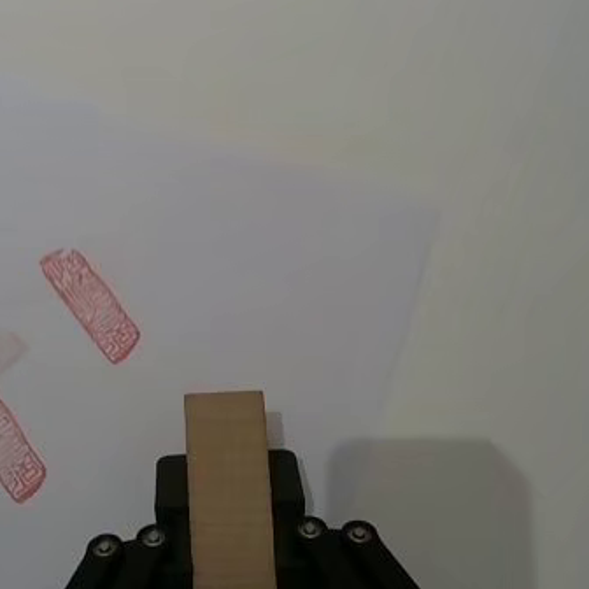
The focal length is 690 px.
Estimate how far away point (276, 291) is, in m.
0.203
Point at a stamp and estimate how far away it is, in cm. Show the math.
Position in the image: (67, 270)
Edges: (73, 316), (110, 288)
Size in the image = √((110 - 73)² + (316 - 288)²) = 46 px
Physical size ≈ 1.3 cm
Distance = focal length · physical size / size in the image = 690 · 1.3 / 46 = 19.5 cm
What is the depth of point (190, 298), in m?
0.204
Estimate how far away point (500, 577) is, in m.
0.173
